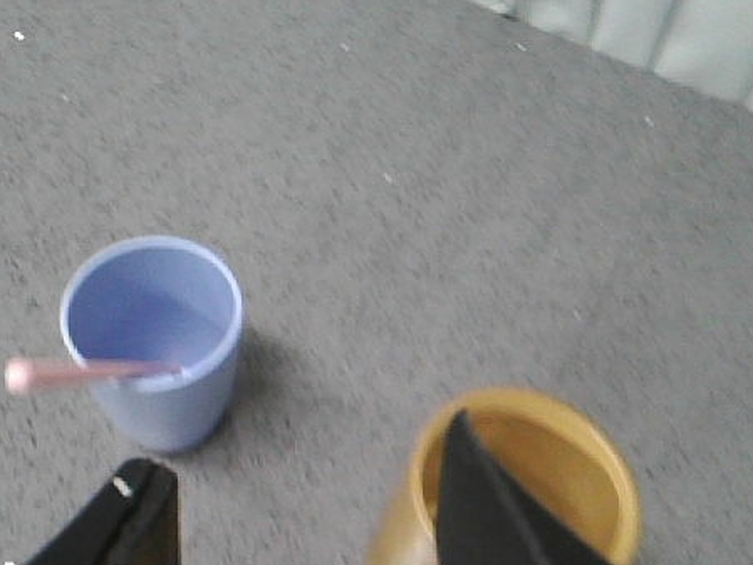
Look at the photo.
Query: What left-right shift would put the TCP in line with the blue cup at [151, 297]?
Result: 0.072 m left
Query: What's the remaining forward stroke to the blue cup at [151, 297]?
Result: 0.281 m
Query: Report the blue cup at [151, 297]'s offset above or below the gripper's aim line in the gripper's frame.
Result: 0.077 m down
